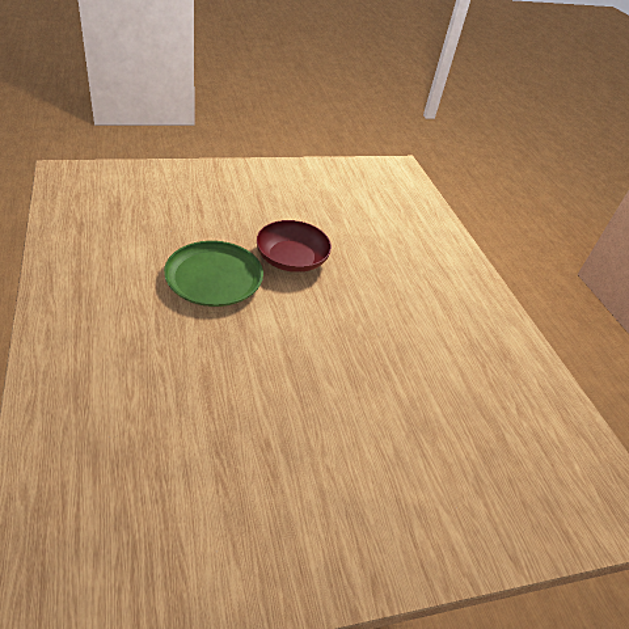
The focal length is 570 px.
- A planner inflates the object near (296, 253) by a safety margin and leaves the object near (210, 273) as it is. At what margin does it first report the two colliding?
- 1 centimeter
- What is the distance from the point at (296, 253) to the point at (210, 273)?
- 18 centimeters
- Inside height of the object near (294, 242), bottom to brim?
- 3 centimeters
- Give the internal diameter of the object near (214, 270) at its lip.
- 17 centimeters
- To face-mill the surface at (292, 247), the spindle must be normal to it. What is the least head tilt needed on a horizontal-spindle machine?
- 89 deg
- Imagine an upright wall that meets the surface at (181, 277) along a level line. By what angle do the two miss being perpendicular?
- 2 deg
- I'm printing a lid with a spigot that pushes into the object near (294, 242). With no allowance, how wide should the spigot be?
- 14 centimeters
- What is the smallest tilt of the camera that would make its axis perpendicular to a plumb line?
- 44 deg
